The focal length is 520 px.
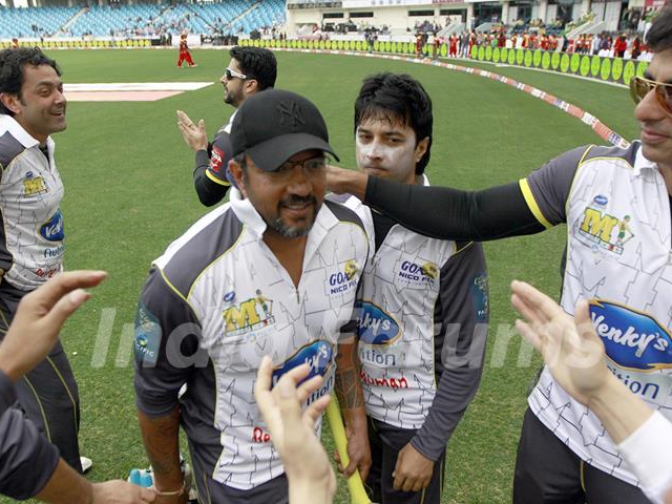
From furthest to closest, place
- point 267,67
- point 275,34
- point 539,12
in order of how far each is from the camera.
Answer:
point 275,34, point 539,12, point 267,67

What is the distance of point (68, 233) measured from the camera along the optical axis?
7130mm

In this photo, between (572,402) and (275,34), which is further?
(275,34)

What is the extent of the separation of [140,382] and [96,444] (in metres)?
2.08

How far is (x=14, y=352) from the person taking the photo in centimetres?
154

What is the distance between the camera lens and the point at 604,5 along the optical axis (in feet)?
138

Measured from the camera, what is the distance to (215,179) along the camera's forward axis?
4.16m

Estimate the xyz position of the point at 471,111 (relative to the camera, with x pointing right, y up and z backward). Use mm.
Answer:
(3915, 4032, -14845)

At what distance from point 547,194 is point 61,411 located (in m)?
3.07

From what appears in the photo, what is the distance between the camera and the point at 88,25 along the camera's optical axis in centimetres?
6439

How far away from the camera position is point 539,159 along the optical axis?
1010cm

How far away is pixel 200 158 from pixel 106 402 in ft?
7.08

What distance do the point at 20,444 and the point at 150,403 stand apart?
479 mm

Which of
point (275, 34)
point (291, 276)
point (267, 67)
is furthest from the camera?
point (275, 34)

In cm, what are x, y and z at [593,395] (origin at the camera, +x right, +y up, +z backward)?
(77, -43, -153)

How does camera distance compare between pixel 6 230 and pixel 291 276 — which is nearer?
pixel 291 276

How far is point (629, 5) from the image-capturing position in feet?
131

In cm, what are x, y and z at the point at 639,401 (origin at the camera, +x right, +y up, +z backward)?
(86, -43, -146)

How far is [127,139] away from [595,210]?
12.3 m

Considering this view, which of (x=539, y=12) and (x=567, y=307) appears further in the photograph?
(x=539, y=12)

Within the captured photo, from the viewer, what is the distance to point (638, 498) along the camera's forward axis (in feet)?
6.51

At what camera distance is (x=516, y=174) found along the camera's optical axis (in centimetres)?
930

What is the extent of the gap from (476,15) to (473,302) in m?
56.9
